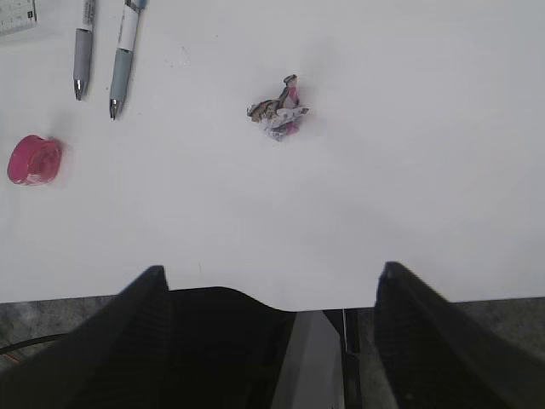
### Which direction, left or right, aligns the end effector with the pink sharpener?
left

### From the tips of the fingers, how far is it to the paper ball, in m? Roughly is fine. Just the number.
0.17

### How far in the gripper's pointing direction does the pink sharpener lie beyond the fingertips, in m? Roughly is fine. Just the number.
0.22

